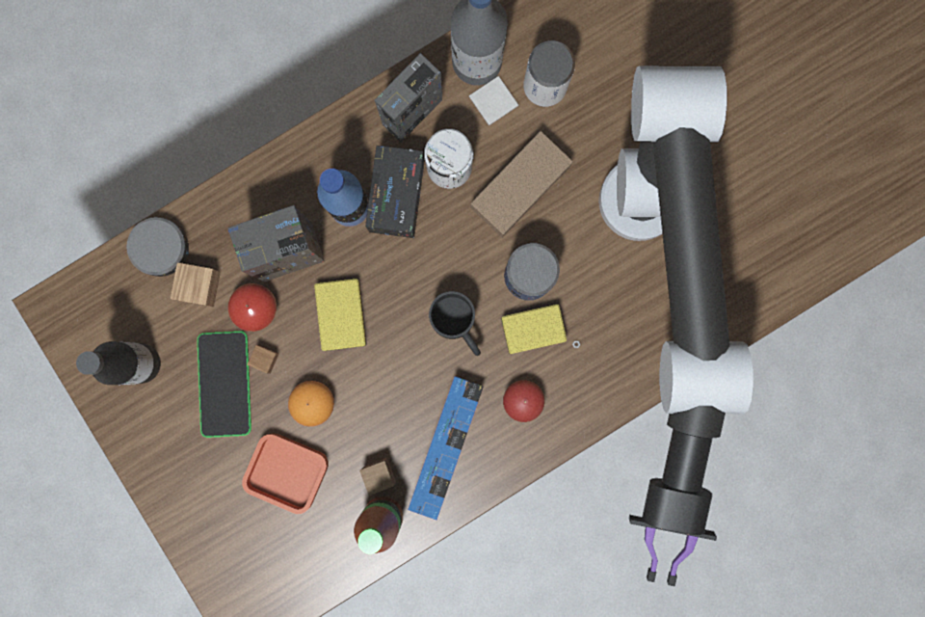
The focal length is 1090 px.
In this image, the depth of the point at column 923, row 216 is roughly 1.6 m.
The point at column 49, row 169 and the point at column 296, row 500 differ in depth, and the closer of them is the point at column 296, row 500.
The scene depth at the box at column 395, row 192 is 1.6 m.
Looking at the point at column 496, row 100 and the point at column 490, row 12, the camera sits closer to the point at column 490, row 12.
The bottle at column 343, row 197 has a depth from the camera of 1.5 m.
Seen from the camera, the point at column 437, row 138 lies at a depth of 1.5 m.
The camera is separated from the point at column 711, row 375 by 1.4 m.
The direct distance between the bottle at column 343, row 197 and the point at column 490, row 12 works out to 0.3 m.
